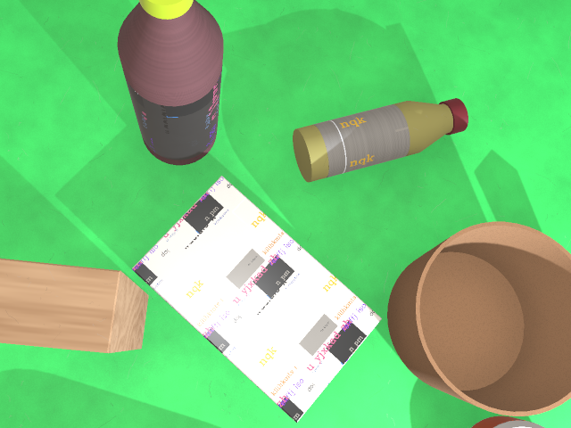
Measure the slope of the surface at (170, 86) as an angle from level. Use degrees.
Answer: Approx. 65 degrees.
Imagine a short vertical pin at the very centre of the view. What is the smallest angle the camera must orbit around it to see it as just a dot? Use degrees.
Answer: Approx. 15 degrees.
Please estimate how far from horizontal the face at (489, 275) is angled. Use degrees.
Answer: Approx. 0 degrees.
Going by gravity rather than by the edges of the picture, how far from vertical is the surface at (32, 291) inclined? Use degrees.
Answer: Approx. 90 degrees.
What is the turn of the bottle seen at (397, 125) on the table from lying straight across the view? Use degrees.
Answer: Approx. 17 degrees.
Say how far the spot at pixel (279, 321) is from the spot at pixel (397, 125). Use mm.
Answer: Approx. 188 millimeters.
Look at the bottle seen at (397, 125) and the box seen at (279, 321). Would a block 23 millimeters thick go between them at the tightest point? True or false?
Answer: True.
